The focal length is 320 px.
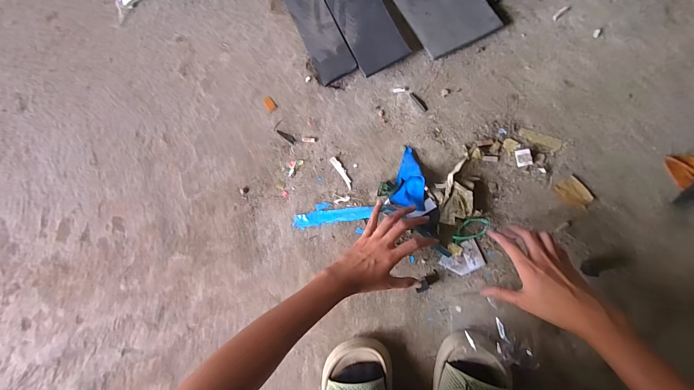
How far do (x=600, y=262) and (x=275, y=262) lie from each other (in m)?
0.49

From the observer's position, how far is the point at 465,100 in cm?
50.0

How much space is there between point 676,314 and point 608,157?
232 millimetres

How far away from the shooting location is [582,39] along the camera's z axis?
18.95 inches

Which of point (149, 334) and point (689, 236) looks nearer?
point (689, 236)

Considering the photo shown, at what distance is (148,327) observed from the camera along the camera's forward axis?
0.54 metres

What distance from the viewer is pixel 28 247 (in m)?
0.59

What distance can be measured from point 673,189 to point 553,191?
5.99 inches

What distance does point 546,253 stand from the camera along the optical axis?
1.258 ft

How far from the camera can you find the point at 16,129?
61.7cm

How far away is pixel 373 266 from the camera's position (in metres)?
0.43

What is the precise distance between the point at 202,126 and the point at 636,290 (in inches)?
28.58

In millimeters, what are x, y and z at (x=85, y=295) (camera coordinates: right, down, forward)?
(-469, 179, 566)

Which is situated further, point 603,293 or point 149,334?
point 149,334

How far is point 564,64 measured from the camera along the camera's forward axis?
480 mm

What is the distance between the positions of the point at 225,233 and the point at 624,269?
0.61m

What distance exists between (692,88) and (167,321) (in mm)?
888

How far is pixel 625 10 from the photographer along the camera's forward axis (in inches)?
18.61

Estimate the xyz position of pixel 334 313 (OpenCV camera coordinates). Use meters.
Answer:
(-0.020, 0.192, 0.512)

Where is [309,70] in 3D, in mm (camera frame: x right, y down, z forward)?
(-66, -217, 552)

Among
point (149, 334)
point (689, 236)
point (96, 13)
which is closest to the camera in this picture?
point (689, 236)

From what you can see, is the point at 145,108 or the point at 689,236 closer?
the point at 689,236

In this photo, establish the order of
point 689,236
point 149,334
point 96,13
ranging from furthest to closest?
1. point 96,13
2. point 149,334
3. point 689,236
